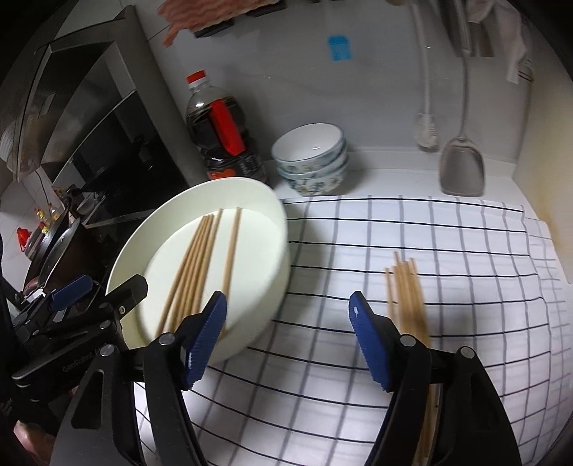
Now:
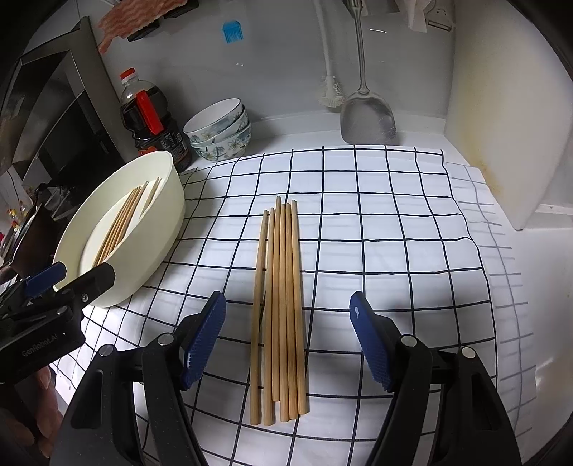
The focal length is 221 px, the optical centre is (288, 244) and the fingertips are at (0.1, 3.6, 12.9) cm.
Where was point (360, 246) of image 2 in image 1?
[471, 309]
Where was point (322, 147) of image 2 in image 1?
[429, 197]
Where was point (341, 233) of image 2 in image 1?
[456, 296]
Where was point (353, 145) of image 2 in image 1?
[456, 197]
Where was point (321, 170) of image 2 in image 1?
[431, 223]
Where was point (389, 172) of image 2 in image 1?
[485, 229]
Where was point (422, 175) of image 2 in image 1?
[509, 232]
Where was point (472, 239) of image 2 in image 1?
[543, 298]
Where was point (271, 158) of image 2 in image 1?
[379, 203]
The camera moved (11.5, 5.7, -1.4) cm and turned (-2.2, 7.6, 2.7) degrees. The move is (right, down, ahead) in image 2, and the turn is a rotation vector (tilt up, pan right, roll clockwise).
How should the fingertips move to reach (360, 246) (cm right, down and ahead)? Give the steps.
Match in image 1: (471, 309)
Lens distortion: too large to triangulate
Depth ~ 22.5 cm
Right of the camera ~ 7.6 cm
Down from the camera ~ 0.2 cm
Offset = (right, down, depth) - fingertips = (7.6, 0.2, 22.5) - (0.1, 3.6, 12.9) = (7.5, -3.4, 9.6) cm
If I closed now, would that point be between the fingertips? no
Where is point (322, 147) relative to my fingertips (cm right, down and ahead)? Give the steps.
Match in image 1: (429, 197)
Lens distortion: too large to triangulate
Depth ~ 30.6 cm
Right of the camera ~ 5.2 cm
Down from the camera ~ -14.5 cm
Offset = (right, down, depth) - fingertips = (5.2, -14.5, 30.6) - (0.1, 3.6, 12.9) = (5.1, -18.1, 17.7) cm
If I closed now, would that point be between the fingertips? no
